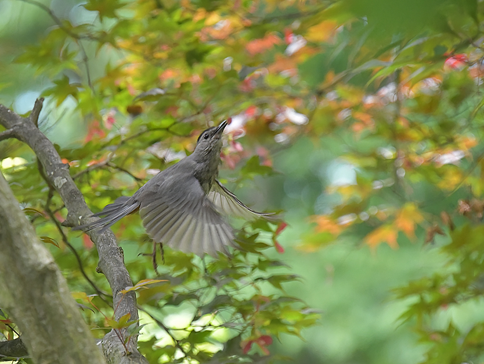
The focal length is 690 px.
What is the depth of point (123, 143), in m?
0.828
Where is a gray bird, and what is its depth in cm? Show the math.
Pixel: (184, 202)
Edge pixels: (74, 228), (226, 189)
Size in pixels = √((226 - 74)² + (228 - 189)²) = 157 px
Real size ≈ 18.5 cm
Distance = focal length × real size / size in pixels = 690 × 18.5 / 157 = 81.3 cm
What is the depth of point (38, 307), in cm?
44.1
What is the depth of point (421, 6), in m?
0.427
